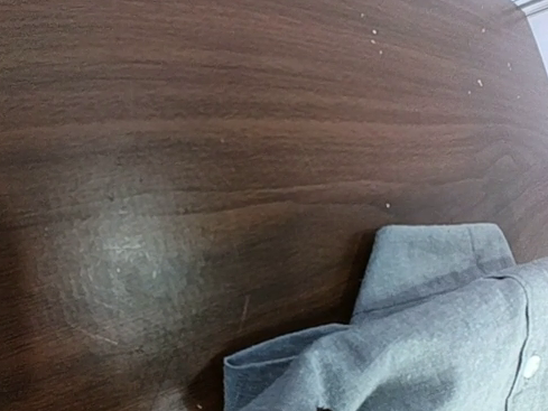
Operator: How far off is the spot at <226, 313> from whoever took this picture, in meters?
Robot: 0.121 m
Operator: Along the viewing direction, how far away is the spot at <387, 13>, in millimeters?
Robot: 205 mm
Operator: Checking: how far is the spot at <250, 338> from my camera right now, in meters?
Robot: 0.124 m
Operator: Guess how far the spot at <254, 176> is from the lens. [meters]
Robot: 0.136 m
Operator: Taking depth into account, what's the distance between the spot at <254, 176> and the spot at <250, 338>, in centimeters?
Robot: 5.7 cm
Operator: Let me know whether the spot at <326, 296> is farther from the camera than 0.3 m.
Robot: nope
